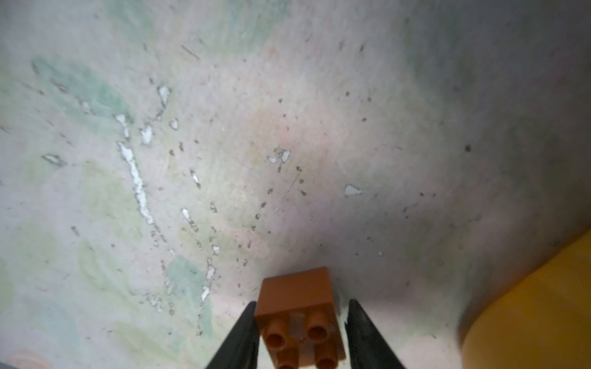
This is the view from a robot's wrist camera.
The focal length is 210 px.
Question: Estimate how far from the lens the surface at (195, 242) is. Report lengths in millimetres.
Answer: about 93 millimetres

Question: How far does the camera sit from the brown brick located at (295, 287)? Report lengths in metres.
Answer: about 0.087 metres

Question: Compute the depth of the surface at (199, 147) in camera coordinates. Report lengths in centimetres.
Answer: about 7.9 centimetres

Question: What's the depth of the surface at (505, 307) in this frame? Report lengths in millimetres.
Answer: about 90 millimetres

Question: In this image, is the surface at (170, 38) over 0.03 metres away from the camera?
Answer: yes

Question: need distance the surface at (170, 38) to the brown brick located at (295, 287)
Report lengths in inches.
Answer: about 3.8 inches

